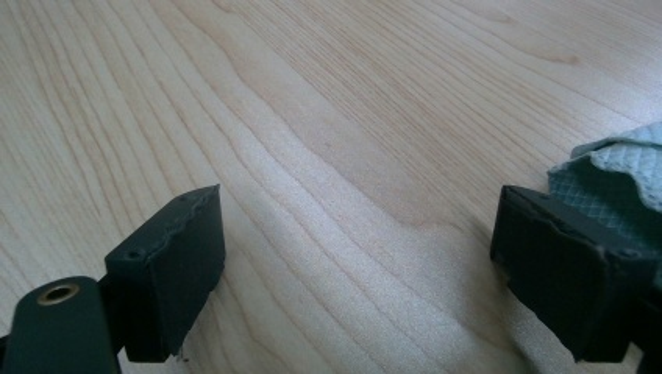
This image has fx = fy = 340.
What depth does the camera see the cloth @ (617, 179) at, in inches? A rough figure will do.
It's about 3 inches away.
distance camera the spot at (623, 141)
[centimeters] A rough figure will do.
Somewhere near 9 centimeters.
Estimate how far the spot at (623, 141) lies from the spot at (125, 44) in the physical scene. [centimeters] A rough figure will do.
That's roughly 18 centimeters.
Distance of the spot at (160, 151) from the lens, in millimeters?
About 117 millimeters.
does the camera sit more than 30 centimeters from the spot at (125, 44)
No
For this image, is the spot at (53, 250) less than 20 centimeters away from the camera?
Yes
